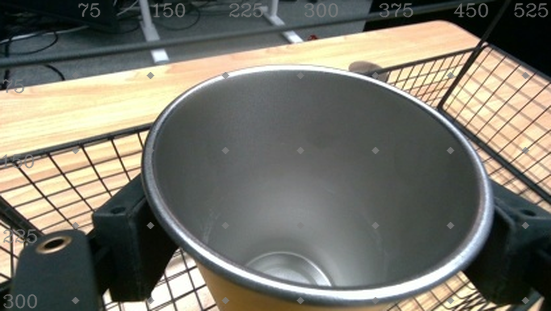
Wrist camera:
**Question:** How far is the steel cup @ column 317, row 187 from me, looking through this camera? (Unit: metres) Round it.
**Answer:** 0.12 meters.

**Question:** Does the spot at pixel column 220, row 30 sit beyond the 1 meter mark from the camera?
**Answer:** yes

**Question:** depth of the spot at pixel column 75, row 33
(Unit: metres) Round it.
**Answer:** It's 1.42 meters away.

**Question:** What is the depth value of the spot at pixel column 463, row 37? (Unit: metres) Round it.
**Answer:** Somewhere near 0.45 meters.

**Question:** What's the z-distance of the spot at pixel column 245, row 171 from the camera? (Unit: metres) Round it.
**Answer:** That's 0.11 meters.

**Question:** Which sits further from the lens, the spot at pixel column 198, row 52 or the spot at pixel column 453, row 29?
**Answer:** The spot at pixel column 198, row 52, it's more distant.

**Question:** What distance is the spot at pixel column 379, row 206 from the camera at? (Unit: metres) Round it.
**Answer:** That's 0.10 meters.

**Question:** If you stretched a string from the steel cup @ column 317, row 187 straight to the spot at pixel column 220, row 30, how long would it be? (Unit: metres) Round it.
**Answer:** approx 1.70 meters

